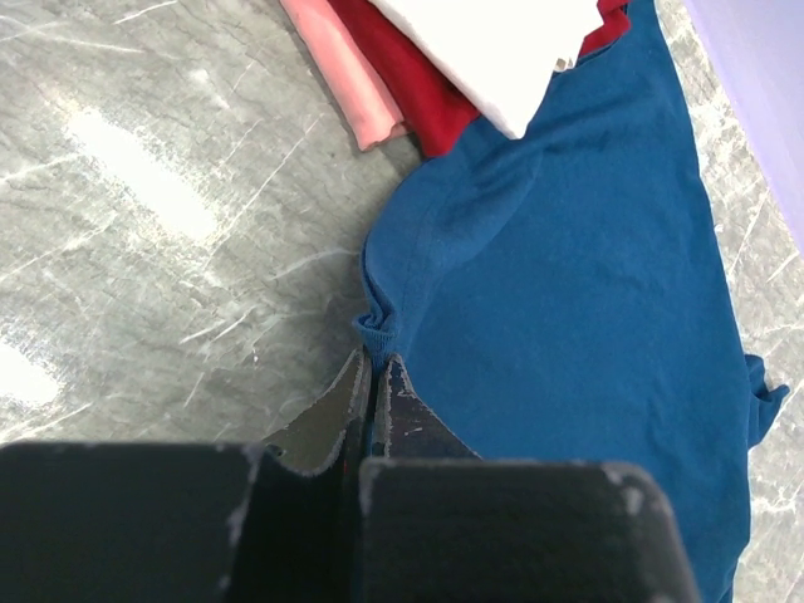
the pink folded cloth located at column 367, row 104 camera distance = 10 in
